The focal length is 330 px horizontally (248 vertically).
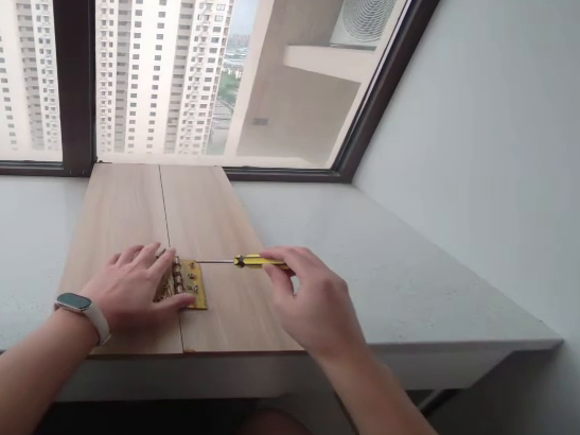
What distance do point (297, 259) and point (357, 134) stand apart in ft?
2.177

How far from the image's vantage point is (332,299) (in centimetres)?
40.0

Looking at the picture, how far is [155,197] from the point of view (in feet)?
2.238

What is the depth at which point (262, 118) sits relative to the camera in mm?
1720

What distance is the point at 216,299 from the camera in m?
0.535

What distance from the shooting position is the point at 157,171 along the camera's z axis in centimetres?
76.9

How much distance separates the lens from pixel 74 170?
0.714 m

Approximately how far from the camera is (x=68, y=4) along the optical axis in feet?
1.385

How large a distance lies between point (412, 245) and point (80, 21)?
0.909 metres

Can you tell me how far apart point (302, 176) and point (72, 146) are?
2.142ft

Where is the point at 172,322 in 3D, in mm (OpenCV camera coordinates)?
(-152, 184, 473)

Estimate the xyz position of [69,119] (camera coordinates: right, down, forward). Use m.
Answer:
(-0.469, -0.270, 0.601)

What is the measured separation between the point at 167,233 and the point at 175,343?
0.233 meters

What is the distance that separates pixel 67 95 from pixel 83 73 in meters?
0.075

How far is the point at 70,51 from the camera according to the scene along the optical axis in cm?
48.8

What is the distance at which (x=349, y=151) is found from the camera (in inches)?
39.12

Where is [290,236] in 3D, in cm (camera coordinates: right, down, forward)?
(-0.2, 5.5, 87.5)
